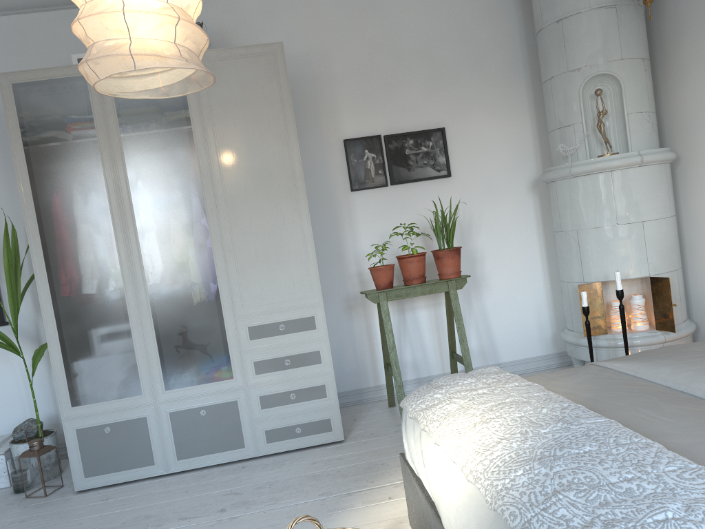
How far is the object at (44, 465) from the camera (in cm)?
327.8
